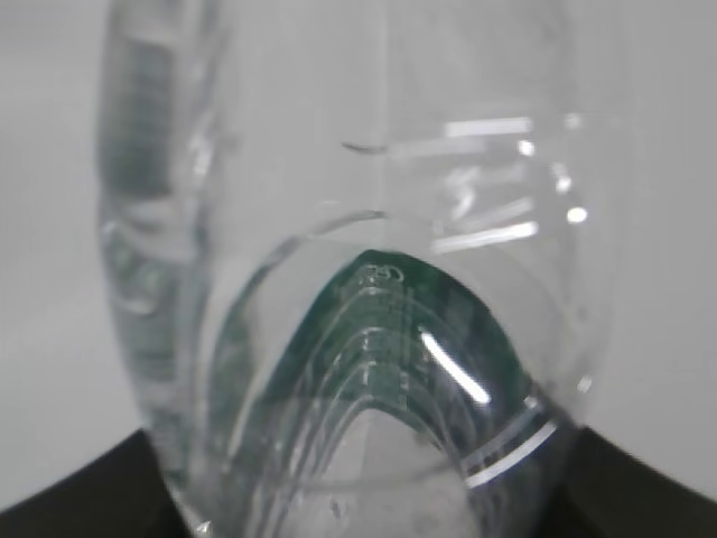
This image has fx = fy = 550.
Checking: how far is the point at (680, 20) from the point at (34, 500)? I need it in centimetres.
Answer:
42.1 centimetres.
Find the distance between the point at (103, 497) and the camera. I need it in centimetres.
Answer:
6.6 centimetres.
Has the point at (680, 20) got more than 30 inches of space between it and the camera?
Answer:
Nope.
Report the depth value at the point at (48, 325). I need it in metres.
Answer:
0.255 metres.
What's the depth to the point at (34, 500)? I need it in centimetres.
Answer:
6.5 centimetres.
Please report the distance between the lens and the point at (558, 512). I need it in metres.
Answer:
0.068 metres.
